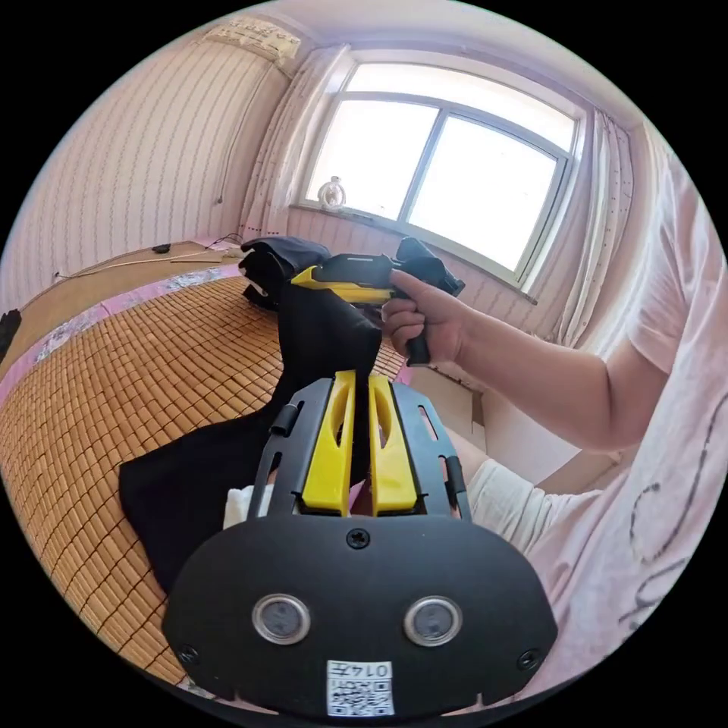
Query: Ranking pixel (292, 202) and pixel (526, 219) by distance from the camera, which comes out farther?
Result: pixel (292, 202)
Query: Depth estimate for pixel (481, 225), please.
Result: 1.35 metres
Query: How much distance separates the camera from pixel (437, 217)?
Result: 1.45 metres
